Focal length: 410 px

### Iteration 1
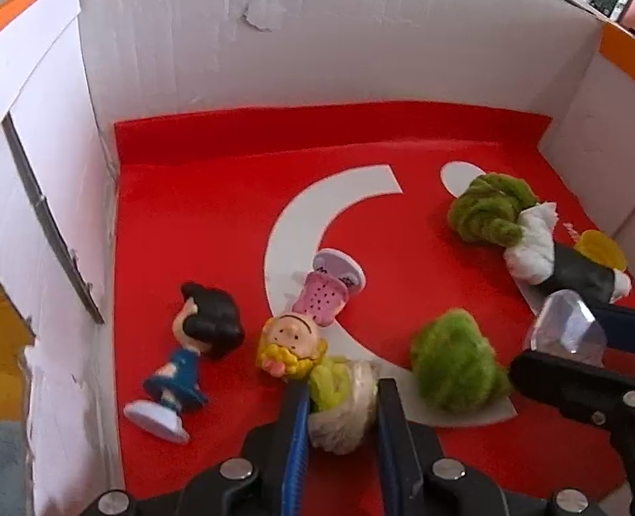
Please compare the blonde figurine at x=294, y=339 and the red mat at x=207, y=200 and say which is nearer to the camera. The blonde figurine

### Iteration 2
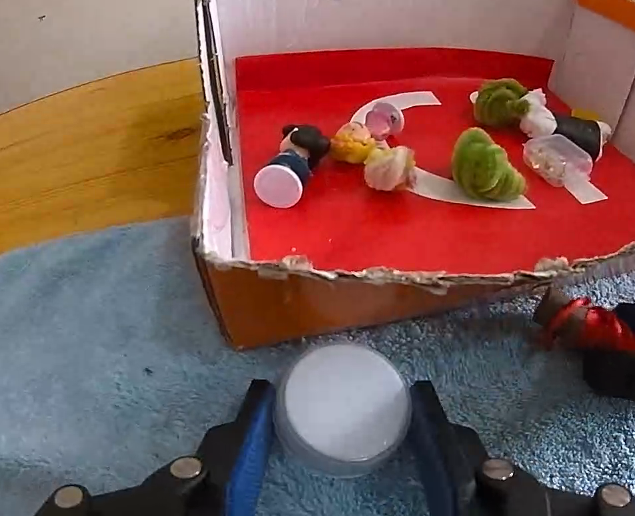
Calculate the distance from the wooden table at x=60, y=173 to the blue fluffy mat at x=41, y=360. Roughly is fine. Roughly 0.15 meters
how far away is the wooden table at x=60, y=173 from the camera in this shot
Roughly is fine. Roughly 0.23 meters
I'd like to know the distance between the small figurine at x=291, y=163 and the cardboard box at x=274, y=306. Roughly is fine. Roughly 0.08 meters

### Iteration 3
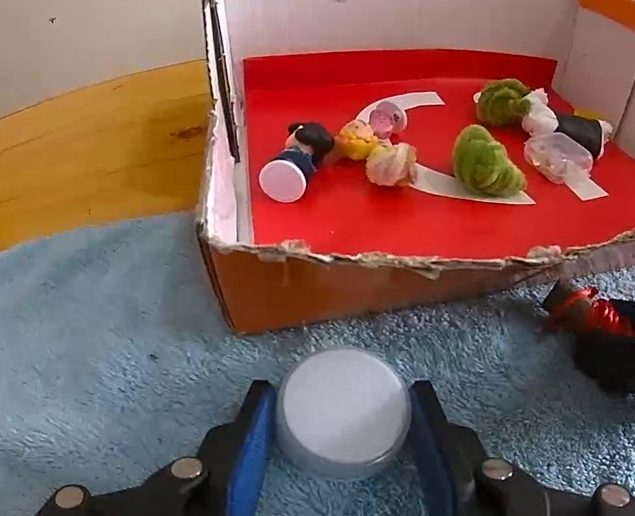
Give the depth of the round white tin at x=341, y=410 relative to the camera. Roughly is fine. Roughly 0.11 meters
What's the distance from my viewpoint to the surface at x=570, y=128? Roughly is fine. Roughly 0.21 meters
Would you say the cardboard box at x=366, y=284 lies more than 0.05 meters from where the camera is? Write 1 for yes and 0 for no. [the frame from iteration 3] 1
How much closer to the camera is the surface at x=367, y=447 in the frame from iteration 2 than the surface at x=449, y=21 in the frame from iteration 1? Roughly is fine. 0.07 meters
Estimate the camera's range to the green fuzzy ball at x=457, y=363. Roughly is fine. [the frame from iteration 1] Roughly 0.11 meters
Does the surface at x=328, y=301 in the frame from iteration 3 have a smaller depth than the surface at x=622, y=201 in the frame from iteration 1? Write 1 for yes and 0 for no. 1
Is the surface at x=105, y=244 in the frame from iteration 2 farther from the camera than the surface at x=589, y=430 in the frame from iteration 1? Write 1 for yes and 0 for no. 1
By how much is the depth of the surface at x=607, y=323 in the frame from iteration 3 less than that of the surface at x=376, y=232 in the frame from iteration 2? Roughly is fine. 0.05 meters
